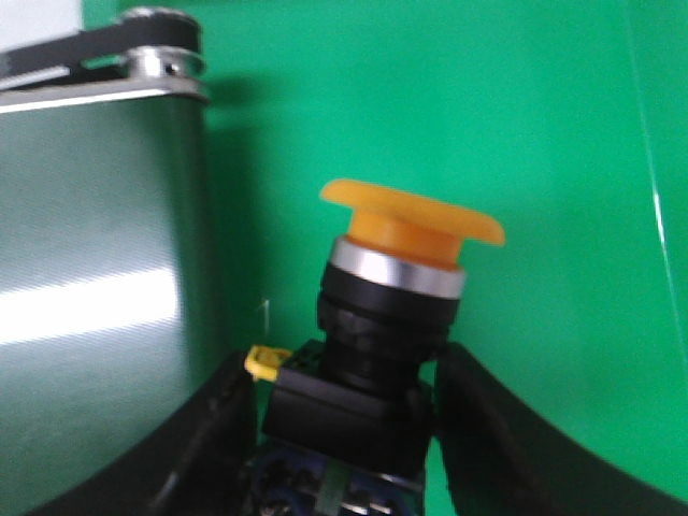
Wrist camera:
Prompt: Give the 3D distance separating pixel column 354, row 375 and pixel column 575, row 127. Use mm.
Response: 164 mm.

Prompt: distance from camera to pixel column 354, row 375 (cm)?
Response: 10.7 cm.

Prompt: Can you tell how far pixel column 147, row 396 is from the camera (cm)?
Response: 15.7 cm.

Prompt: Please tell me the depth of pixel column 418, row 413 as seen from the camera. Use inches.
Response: 3.7 in.

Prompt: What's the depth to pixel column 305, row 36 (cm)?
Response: 21.5 cm.

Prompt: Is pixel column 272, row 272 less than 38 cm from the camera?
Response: Yes.

